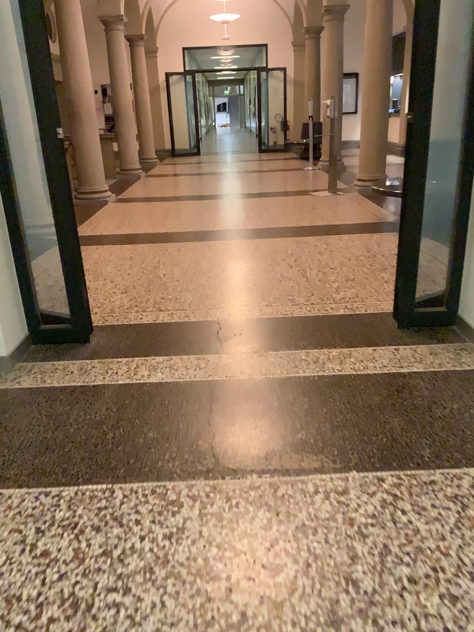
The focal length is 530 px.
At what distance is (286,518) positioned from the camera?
1.70 m

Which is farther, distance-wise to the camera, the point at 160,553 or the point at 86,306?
the point at 86,306

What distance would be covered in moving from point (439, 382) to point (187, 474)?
1.29 meters

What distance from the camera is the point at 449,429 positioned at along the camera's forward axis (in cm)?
211

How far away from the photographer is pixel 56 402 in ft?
8.00

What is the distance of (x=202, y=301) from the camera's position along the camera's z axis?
3.64 metres

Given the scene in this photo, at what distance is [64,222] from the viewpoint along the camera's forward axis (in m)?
2.81

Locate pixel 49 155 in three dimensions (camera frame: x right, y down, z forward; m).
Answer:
(-0.95, -0.78, 2.69)

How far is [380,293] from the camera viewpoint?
12.0 feet

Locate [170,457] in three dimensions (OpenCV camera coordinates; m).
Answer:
(-0.25, 0.57, 2.02)

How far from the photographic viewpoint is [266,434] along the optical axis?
6.97 ft

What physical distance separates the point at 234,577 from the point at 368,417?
0.97 metres

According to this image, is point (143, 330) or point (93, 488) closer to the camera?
point (93, 488)

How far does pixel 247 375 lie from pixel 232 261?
79.5 inches

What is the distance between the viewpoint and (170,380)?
2.61m

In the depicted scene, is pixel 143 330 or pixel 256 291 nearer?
pixel 143 330

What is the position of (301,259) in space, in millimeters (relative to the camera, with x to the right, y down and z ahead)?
(559, -427, 4508)

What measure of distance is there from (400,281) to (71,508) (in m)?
2.13

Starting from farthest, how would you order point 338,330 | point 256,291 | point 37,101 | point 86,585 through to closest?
point 256,291 → point 338,330 → point 37,101 → point 86,585

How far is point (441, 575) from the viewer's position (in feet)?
4.85

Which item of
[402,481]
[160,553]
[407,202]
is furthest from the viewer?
[407,202]

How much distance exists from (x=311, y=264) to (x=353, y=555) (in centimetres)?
304

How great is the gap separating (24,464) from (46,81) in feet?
5.94
